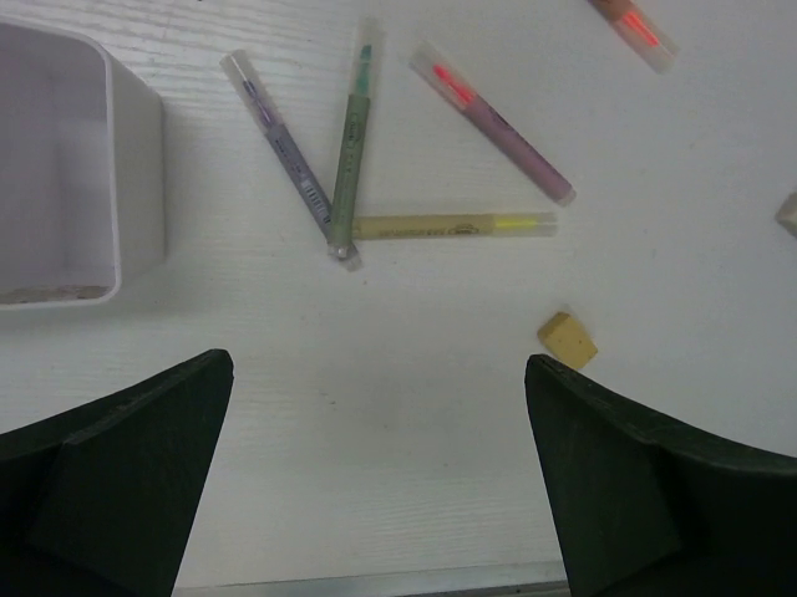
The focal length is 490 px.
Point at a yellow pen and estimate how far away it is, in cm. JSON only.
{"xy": [468, 224], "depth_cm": 27.4}
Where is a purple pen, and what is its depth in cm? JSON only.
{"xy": [430, 65], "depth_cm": 25.3}
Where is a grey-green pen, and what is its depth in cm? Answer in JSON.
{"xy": [353, 146], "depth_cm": 24.7}
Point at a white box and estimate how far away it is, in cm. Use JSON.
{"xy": [81, 121], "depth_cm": 22.5}
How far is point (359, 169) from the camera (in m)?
0.253
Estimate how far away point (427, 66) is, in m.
0.253
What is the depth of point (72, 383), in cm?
25.2
